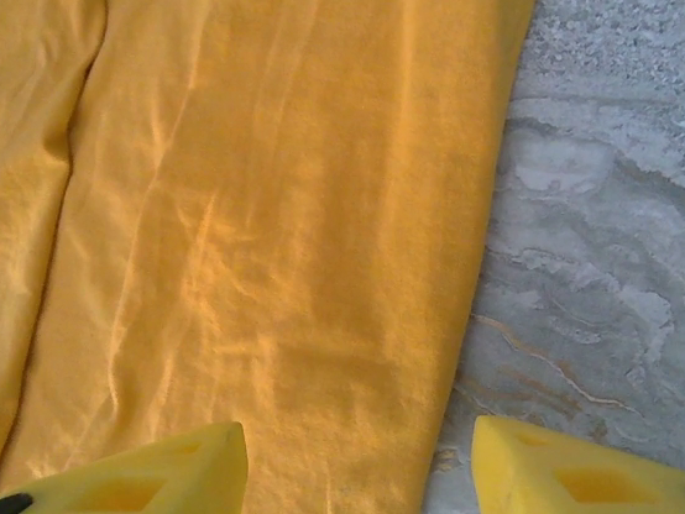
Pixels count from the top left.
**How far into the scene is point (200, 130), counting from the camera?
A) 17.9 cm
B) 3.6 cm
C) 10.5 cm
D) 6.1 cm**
A

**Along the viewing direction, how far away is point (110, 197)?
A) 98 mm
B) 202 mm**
B

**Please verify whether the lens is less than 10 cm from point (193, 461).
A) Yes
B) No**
A

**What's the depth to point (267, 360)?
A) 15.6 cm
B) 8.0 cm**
A

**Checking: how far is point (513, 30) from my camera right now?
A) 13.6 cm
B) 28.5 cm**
A

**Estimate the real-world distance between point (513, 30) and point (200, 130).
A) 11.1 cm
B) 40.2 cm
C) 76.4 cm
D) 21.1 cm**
A

